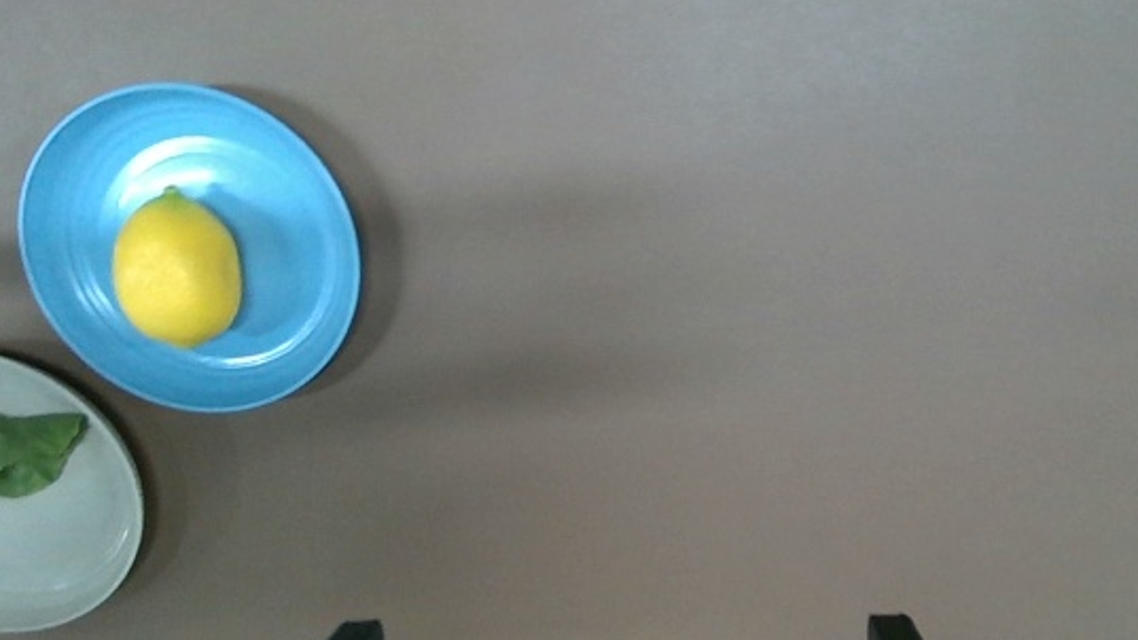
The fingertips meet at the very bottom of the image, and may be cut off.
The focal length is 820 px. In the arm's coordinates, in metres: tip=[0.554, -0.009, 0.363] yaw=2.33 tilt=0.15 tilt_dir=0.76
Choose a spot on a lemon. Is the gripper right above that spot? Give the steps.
Lemon: at (176, 257)
Spot straight below the gripper: (658, 273)
Error right in the picture ≈ -0.265 m
Error up in the picture ≈ 0.026 m
Picture right, in the arm's axes = (cos(yaw), sin(yaw)) = (cos(2.33), sin(2.33)) = (-0.688, 0.725)
Picture up, in the arm's axes = (-sin(yaw), cos(yaw)) = (-0.725, -0.688)
Move = error right × picture right + error up × picture up = -0.265 × (-0.688, 0.725) + 0.026 × (-0.725, -0.688) = (0.163, -0.210) m
Target = tip + move = (0.554, -0.009) + (0.163, -0.210) = (0.717, -0.219) m
Distance to move = √(0.163² + (-0.210)²) = 0.266 m
Lined up (within 0.02 m)? 0.266 ≥ 0.02, so no
